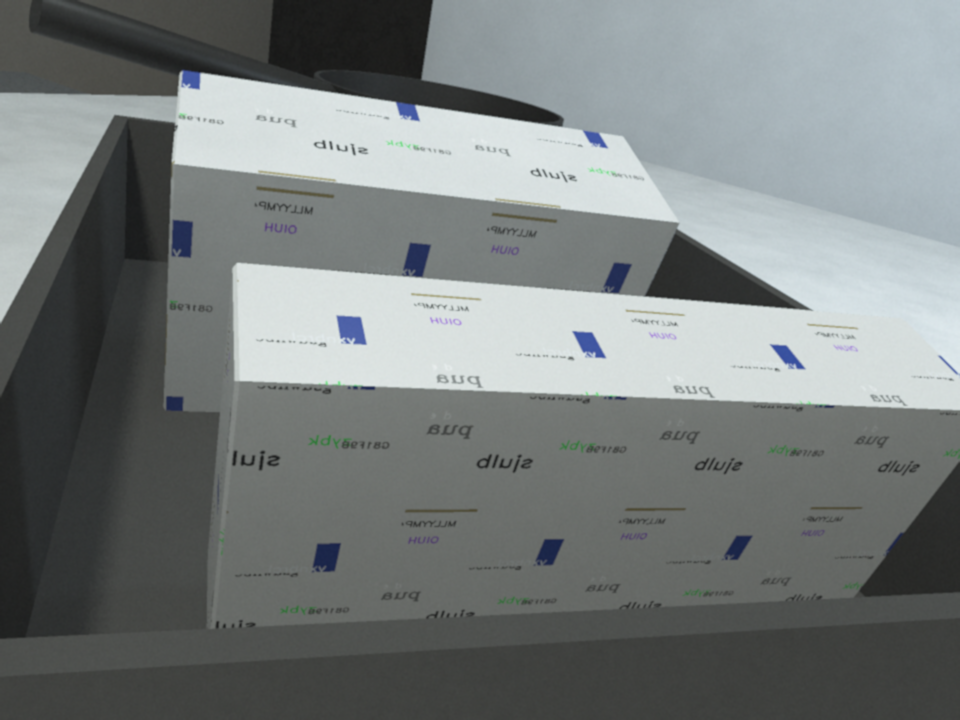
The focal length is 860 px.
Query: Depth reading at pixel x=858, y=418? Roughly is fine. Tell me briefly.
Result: The image puts pixel x=858, y=418 at a depth of 0.19 metres.
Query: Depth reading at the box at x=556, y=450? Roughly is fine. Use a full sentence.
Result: The image puts the box at x=556, y=450 at a depth of 0.18 metres.
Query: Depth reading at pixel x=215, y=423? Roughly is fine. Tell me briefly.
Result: The image puts pixel x=215, y=423 at a depth of 0.31 metres.
